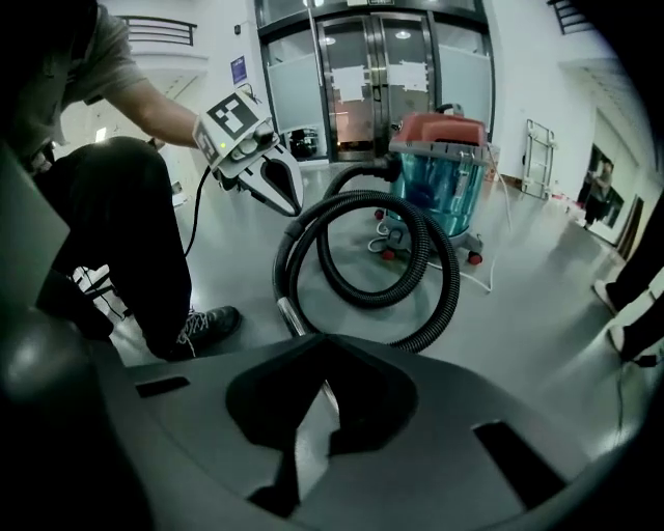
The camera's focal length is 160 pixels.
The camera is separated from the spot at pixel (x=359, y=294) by 37.9 centimetres.
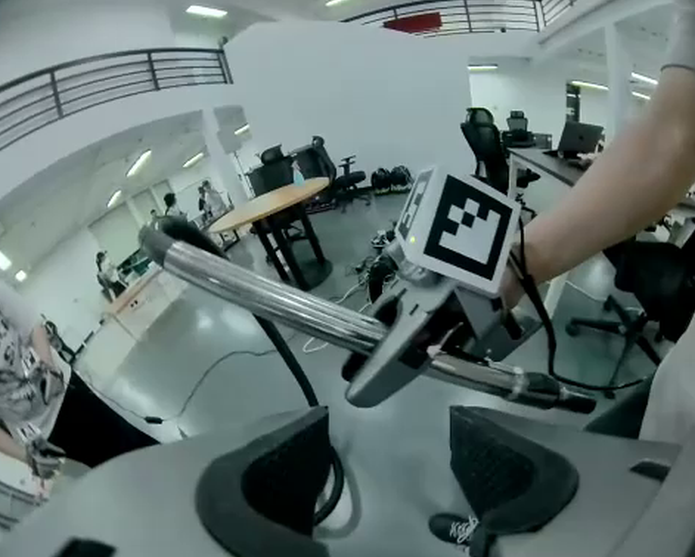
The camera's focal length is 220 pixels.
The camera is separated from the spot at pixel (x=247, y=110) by 359.8 centimetres.
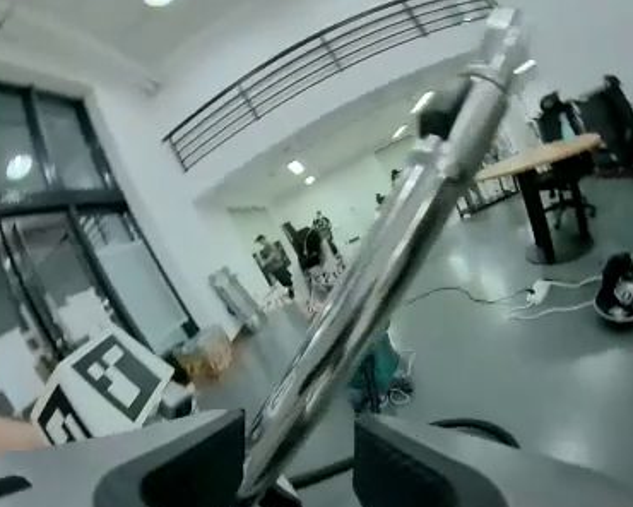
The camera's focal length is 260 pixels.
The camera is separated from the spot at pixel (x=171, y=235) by 337.3 centimetres.
